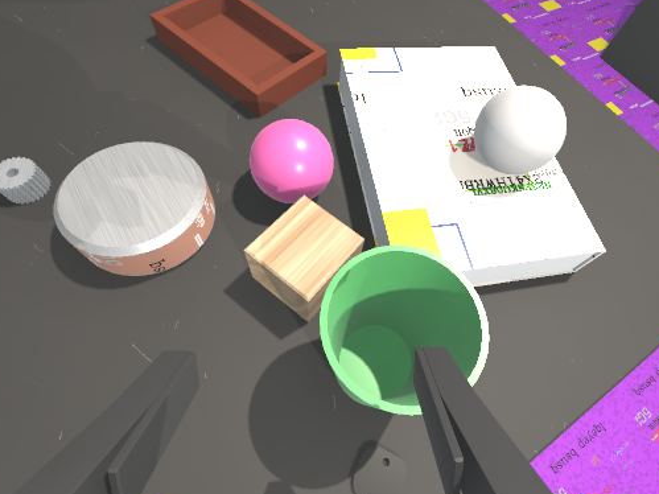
Q: How far is the point at (131, 99) from where the picture was taken, in m?
A: About 0.322 m.
Q: Report the depth value at the key at (377, 486). [m]
A: About 0.201 m.
Q: What is the direct line distance between the key at (377, 486) and the block at (303, 255), in m?
A: About 0.128 m.
Q: farther from camera: the book at (447, 172) or the cup at (398, 320)?
A: The book.
